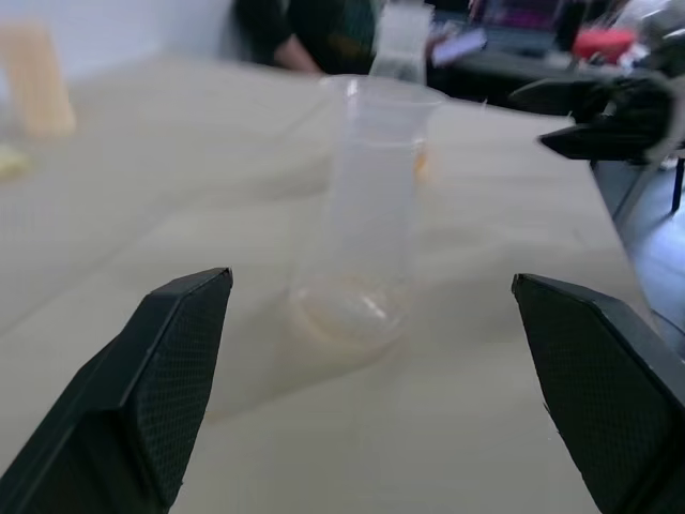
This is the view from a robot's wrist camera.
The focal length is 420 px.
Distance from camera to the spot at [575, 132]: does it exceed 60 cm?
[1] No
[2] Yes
1
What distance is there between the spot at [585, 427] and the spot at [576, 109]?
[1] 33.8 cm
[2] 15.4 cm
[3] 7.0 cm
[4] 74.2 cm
1
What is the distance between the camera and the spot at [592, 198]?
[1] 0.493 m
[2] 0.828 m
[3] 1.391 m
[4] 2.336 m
1
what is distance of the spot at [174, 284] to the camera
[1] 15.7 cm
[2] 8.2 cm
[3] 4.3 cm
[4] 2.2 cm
2
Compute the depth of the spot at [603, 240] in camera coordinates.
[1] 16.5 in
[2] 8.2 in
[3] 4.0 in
1
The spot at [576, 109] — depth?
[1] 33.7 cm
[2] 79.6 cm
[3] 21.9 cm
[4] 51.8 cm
1
